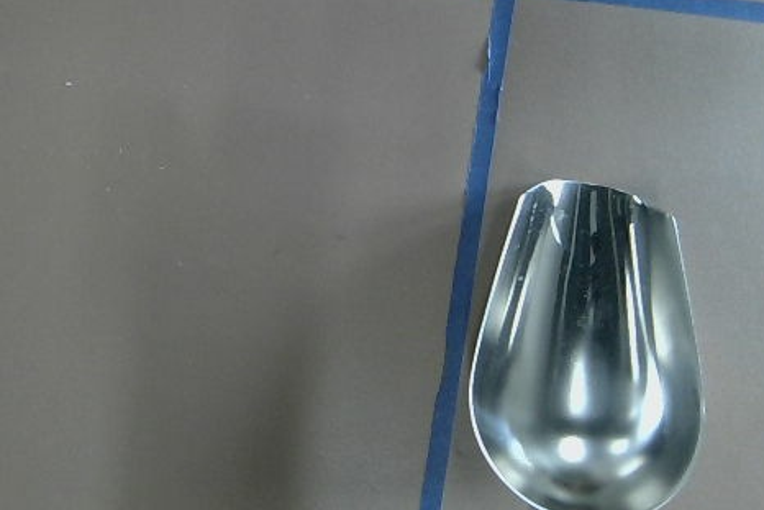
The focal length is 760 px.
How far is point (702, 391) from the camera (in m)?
0.336
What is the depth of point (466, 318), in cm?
36.8
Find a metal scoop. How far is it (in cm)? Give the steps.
Pixel: (586, 374)
Edges: (472, 371), (699, 371)
Size in pixels = 699 - 472 = 227 px
Real size ≈ 9.9 cm
Depth = focal length × real size / size in pixels = 760 × 9.9 / 227 = 33.1 cm
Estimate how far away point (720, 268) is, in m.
0.360
